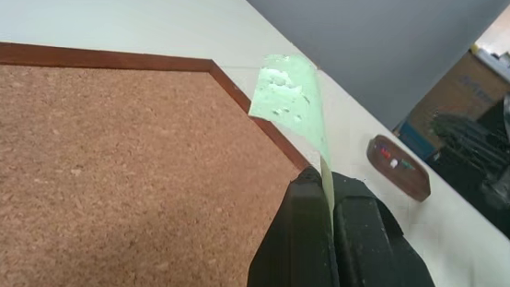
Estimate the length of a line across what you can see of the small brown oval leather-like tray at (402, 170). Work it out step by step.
Real size ≈ 9.6 cm
Edges: (369, 142), (430, 193)
Size in the image = sqrt((430 - 369)^2 + (193 - 142)^2) = 80 px
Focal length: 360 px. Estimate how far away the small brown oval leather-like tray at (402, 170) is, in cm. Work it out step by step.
Distance = focal length * real size / size in the image = 360 * 9.6 / 80 = 43.2 cm
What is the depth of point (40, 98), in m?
0.188
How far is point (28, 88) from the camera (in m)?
0.188
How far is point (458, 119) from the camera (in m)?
0.308
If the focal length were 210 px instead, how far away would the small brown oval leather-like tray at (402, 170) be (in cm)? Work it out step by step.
Distance = focal length * real size / size in the image = 210 * 9.6 / 80 = 25.2 cm
